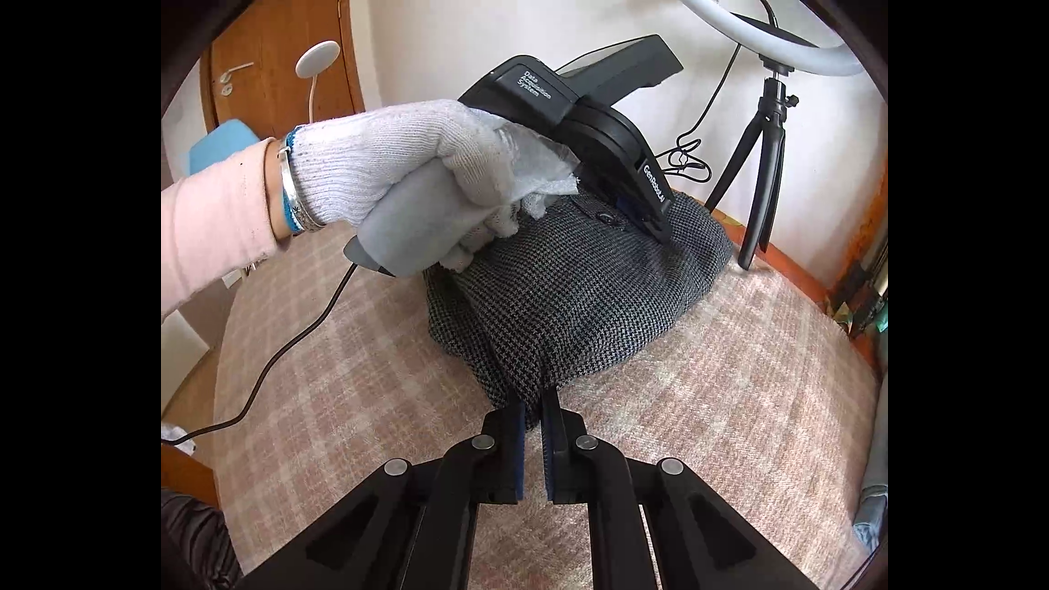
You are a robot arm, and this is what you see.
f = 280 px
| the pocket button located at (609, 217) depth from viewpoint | 19 cm |
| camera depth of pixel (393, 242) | 13 cm |
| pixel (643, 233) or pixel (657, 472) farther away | pixel (643, 233) |
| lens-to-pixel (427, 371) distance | 17 cm |
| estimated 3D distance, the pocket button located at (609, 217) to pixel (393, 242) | 15 cm |
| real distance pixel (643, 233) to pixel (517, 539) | 21 cm |
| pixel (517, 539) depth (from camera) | 10 cm |
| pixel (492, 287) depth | 15 cm |
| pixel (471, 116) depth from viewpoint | 9 cm |
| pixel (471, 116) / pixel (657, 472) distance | 14 cm |
